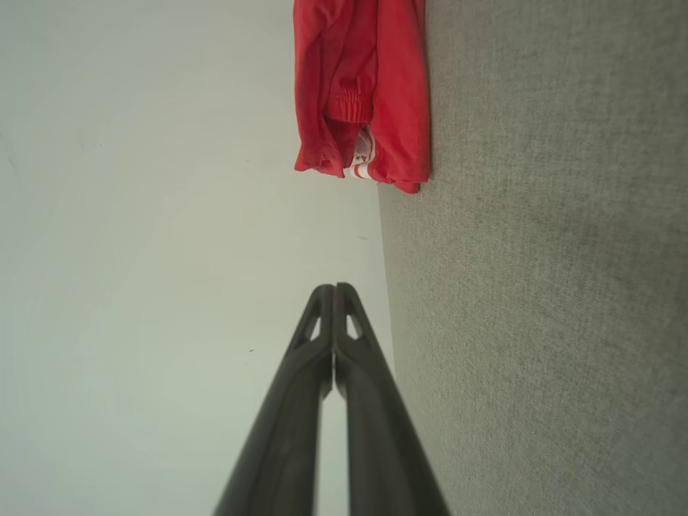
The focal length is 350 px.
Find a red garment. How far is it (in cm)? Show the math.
Pixel: (361, 70)
Endpoints: (295, 96), (427, 95)
Size in the image = √((427 - 295)² + (96 - 95)²) = 132 px
Actual size ≈ 7.3 cm
Distance from the camera = focal length × actual size / size in the image = 350 × 7.3 / 132 = 19.4 cm
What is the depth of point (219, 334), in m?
0.602
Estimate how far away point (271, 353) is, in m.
0.636
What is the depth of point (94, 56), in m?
0.406
